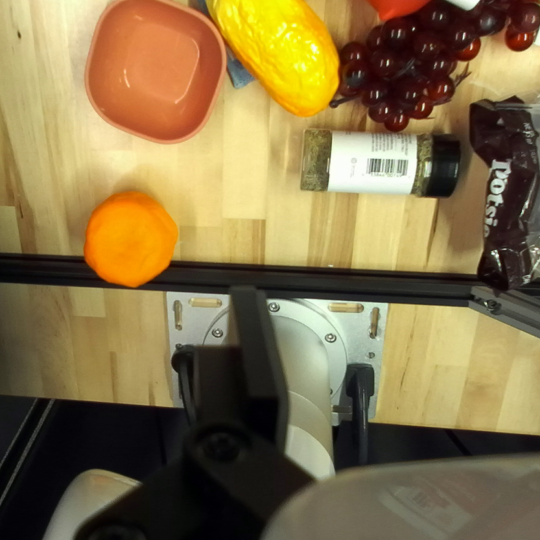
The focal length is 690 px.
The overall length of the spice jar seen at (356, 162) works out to 0.11 metres.
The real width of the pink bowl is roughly 0.10 metres.
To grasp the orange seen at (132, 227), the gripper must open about 0.07 metres.
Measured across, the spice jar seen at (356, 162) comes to 0.04 metres.
